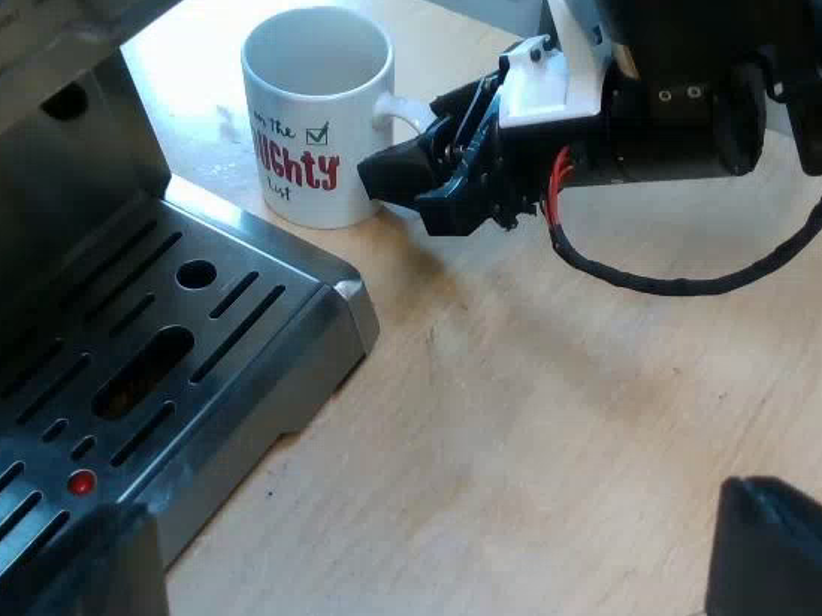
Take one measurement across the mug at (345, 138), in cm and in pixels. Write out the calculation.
Real size ≈ 12.0 cm
Edge pixels: (322, 6), (360, 222)
Size in the image = sqrt((360 - 322)^2 + (222 - 6)^2) = 219 px
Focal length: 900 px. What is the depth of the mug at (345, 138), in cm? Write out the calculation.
Depth = focal length * real size / size in the image = 900 * 12.0 / 219 = 49.3 cm
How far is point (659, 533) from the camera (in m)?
0.42
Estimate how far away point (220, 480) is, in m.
0.39
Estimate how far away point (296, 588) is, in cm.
39.9
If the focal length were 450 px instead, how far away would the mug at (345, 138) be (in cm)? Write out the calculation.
Depth = focal length * real size / size in the image = 450 * 12.0 / 219 = 24.7 cm
